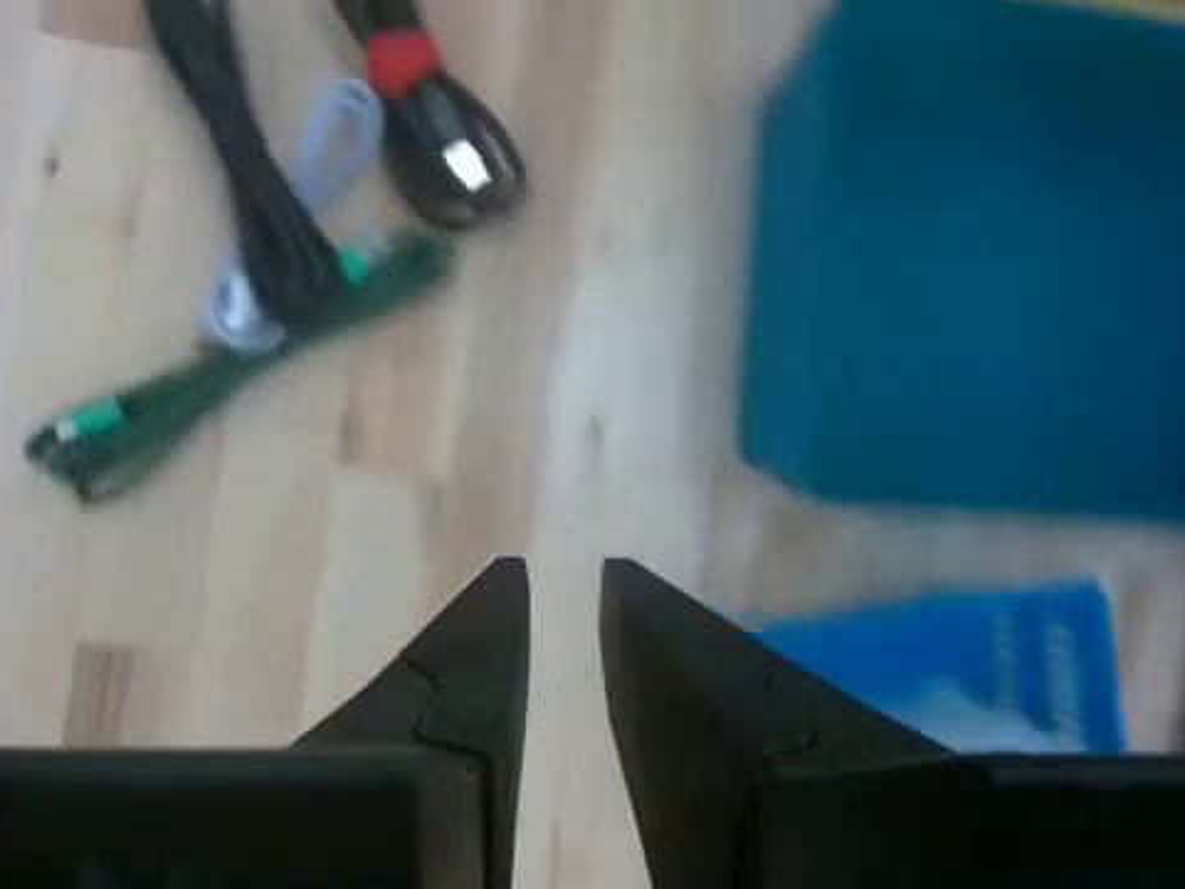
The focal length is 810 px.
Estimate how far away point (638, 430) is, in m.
0.333
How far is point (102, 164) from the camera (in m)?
0.304
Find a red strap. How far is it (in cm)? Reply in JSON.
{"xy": [401, 50], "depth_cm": 29.2}
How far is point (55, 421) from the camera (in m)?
0.293
